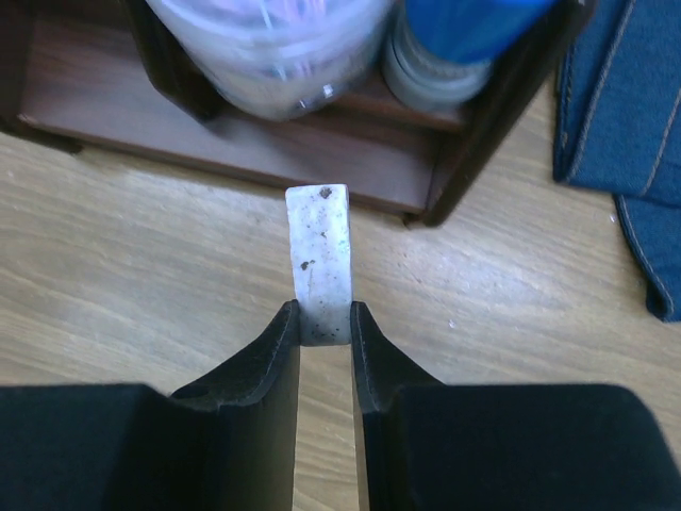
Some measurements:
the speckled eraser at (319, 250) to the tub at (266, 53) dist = 6.5 centimetres
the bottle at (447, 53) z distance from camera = 9.3 centimetres
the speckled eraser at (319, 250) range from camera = 13.6 centimetres
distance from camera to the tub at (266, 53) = 8.6 centimetres
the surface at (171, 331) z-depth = 21.4 centimetres
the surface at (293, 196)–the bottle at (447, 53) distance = 6.3 centimetres
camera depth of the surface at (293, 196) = 13.5 centimetres
